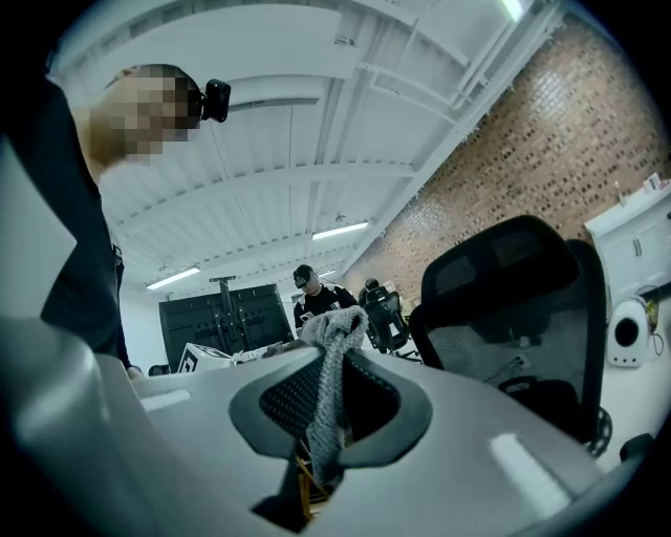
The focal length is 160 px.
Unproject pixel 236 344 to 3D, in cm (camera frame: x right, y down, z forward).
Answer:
(-87.8, 66.5, 117.4)

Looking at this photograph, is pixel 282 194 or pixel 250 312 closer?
pixel 250 312

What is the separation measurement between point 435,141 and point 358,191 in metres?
1.549

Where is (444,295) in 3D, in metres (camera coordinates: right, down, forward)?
(0.251, 0.062, 0.328)

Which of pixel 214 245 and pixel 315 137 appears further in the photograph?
pixel 214 245

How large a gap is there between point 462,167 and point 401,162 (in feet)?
3.266

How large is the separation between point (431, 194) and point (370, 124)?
150.0 cm

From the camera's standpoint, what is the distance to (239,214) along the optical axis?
2.104 meters

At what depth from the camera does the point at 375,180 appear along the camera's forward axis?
252.5 centimetres

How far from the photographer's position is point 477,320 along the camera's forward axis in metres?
0.295

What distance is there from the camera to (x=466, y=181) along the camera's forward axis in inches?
66.40

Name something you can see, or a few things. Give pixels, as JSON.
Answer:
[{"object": "cloth", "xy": [327, 388]}]

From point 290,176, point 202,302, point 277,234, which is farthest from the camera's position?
point 277,234

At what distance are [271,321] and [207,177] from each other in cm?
175.6

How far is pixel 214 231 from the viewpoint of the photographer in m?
2.157

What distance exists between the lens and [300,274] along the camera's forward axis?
1258 mm

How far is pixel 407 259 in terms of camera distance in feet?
10.476

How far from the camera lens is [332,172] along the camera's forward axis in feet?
6.271
